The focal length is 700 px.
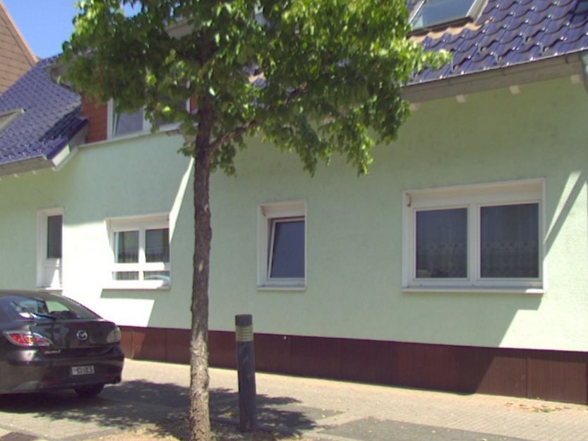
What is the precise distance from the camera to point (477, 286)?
991 cm

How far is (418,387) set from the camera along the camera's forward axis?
10.1m

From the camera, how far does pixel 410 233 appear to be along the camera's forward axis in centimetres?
1052

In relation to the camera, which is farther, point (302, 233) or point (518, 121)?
point (302, 233)

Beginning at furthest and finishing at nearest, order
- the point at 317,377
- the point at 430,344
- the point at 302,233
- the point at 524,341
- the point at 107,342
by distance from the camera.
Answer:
the point at 302,233 → the point at 317,377 → the point at 430,344 → the point at 524,341 → the point at 107,342

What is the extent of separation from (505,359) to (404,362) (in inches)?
57.0

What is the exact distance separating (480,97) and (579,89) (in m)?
1.27

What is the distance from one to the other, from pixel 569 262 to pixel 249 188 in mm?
5336

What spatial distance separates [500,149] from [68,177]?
952cm

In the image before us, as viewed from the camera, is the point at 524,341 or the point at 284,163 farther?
the point at 284,163

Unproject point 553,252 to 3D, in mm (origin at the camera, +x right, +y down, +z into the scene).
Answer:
(3271, 417, 9228)

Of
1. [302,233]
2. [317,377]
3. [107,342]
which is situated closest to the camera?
[107,342]

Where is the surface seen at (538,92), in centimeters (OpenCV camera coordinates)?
(315, -161, 956)

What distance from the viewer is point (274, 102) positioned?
267 inches

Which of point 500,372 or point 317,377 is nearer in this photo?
point 500,372

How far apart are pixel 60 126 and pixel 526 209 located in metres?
10.4

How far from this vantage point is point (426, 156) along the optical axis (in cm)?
1038

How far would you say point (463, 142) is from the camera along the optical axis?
10.1m

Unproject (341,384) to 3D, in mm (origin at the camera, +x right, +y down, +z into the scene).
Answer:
(706, 2416, 10649)

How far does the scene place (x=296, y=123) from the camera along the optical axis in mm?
8338

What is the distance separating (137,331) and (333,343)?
452cm

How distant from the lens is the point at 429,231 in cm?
1064

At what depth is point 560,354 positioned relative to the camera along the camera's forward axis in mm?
9106
